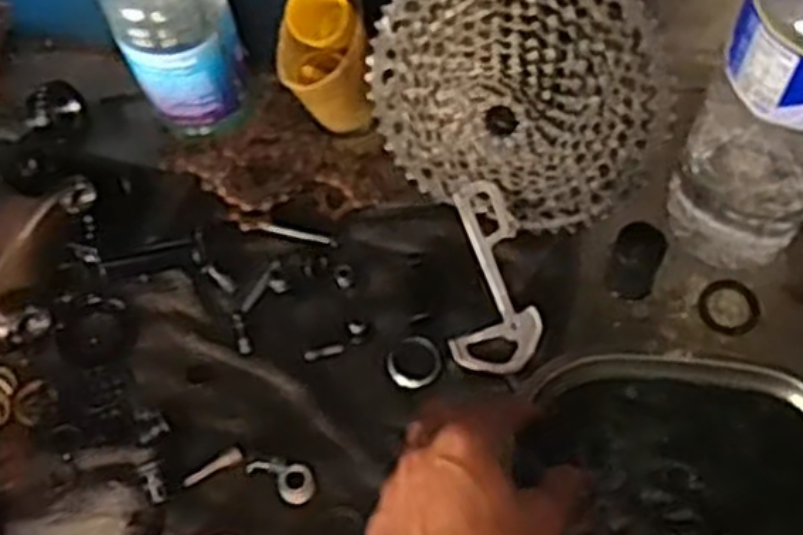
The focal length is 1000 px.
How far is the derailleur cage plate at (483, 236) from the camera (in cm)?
65.7
